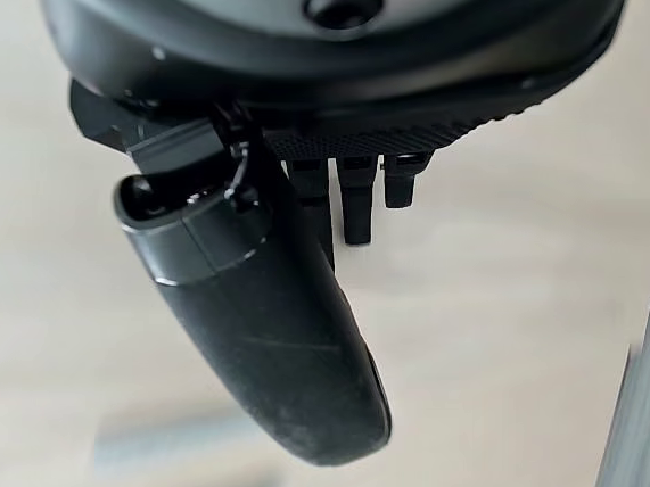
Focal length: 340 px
Q: What's the extra depth of the surface at (322, 335) beyond the surface at (309, 55)? Roughly is fine.
A: Around 3 cm deeper.
Q: Estimate depth: the surface at (198, 319). Roughly is fine.
A: That's 7 cm.
Q: Check: the surface at (286, 303) nearer than 10 cm to camera? Reply YES or NO.
A: YES
